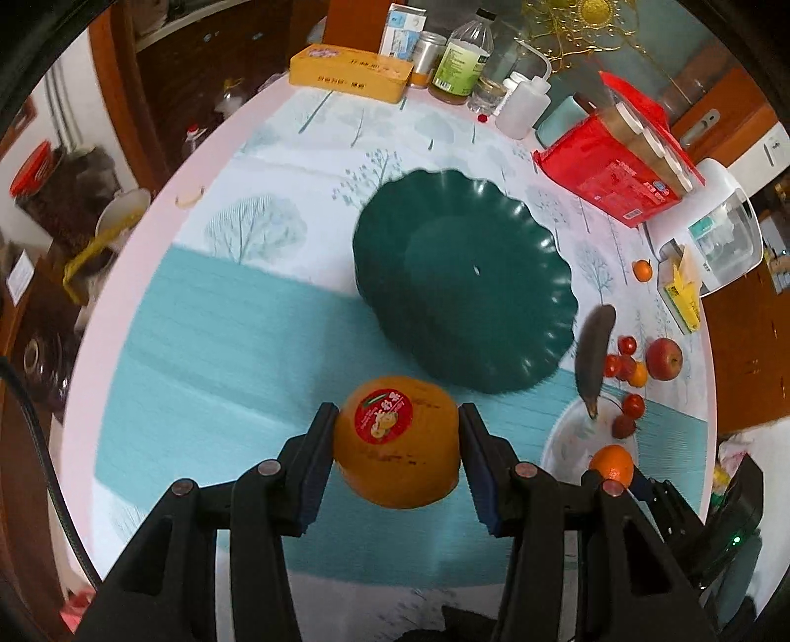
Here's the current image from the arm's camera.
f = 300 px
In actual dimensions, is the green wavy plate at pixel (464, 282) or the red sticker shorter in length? The red sticker.
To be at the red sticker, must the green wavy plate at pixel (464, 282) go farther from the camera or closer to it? Closer.
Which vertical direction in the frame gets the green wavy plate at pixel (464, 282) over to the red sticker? Down.
